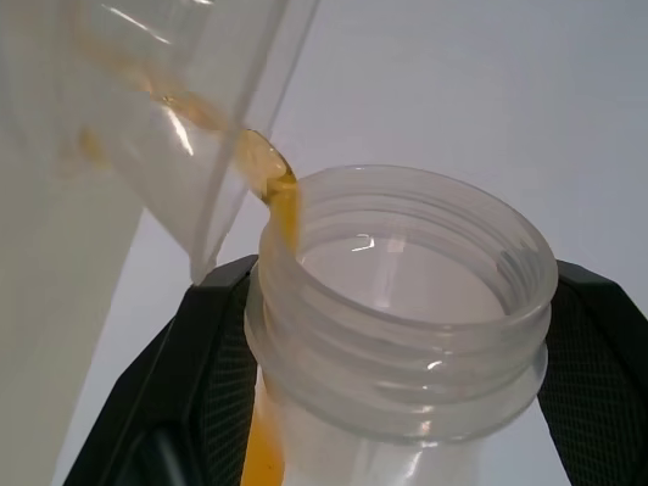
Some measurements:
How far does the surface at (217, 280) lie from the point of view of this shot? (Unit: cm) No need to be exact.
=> It's roughly 8 cm from the lens.
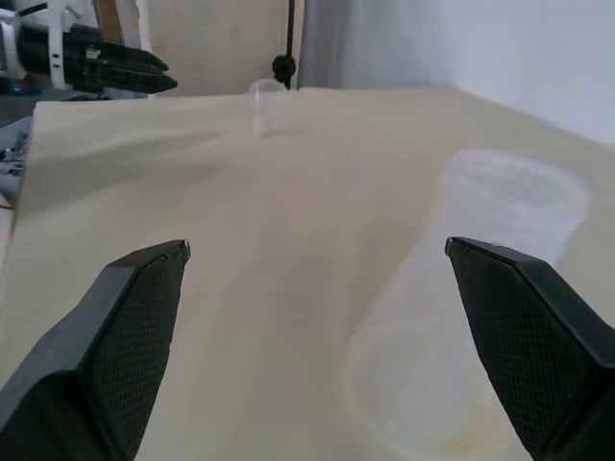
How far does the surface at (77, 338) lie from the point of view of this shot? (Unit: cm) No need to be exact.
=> It's roughly 6 cm from the lens.
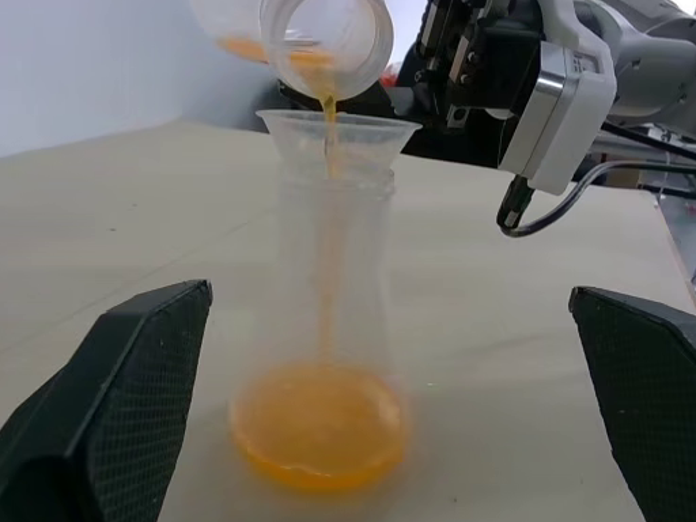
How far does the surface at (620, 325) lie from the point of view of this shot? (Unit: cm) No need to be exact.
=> It's roughly 8 cm from the lens.
